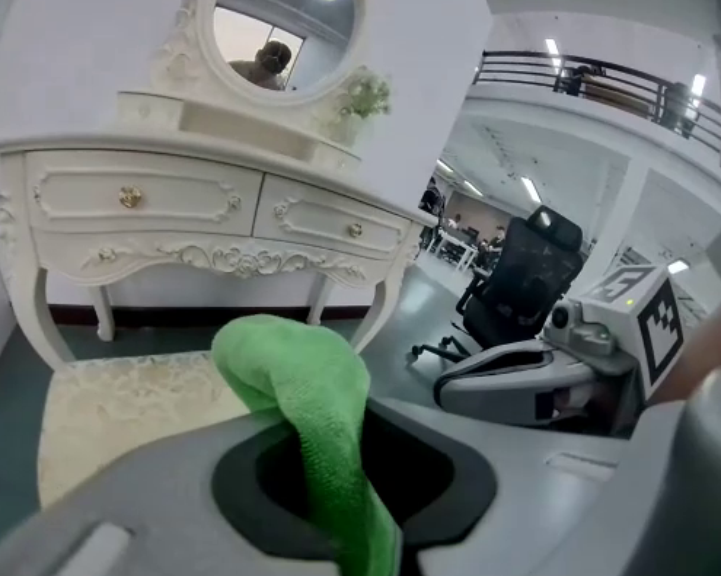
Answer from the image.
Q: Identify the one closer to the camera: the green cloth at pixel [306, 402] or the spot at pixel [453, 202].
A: The green cloth at pixel [306, 402], I think.
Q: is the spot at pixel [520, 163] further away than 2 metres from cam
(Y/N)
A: Y
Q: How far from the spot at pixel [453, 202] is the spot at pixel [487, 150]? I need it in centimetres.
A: The distance is about 184.3 centimetres.
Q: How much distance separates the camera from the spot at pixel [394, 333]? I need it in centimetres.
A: Looks like 153.0 centimetres.
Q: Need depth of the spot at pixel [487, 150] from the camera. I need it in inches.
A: Around 156.2 inches.
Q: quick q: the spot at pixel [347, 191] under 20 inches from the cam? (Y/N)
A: Y
